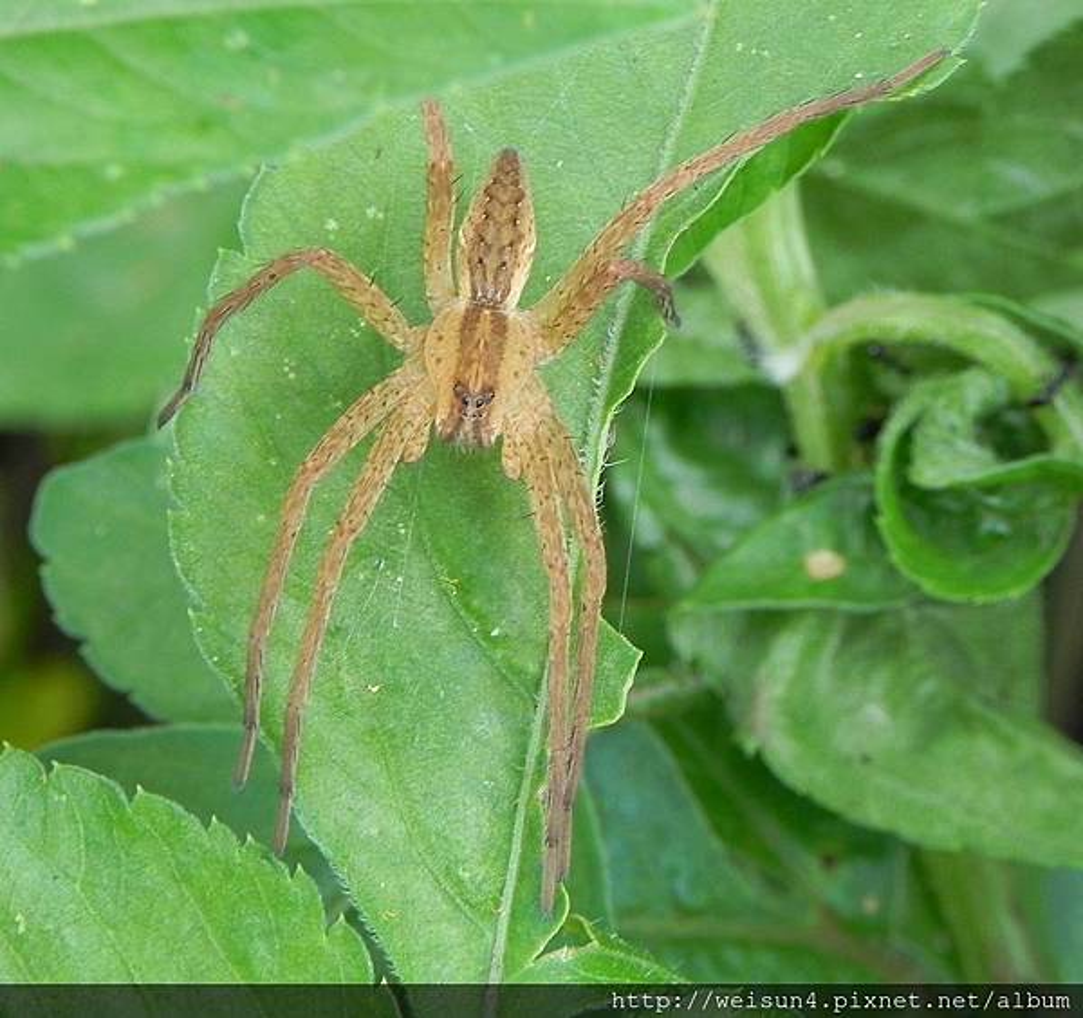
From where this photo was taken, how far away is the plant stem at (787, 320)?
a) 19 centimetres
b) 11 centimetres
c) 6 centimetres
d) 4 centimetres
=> b
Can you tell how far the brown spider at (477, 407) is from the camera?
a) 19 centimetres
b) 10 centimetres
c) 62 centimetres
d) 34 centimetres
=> b
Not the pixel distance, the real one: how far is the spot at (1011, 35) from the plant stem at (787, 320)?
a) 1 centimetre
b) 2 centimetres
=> b
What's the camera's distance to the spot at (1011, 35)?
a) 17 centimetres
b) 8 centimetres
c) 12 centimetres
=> c
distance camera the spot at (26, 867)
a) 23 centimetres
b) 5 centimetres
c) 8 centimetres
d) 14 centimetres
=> c
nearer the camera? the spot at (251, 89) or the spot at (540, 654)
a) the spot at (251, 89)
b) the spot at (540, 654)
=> a
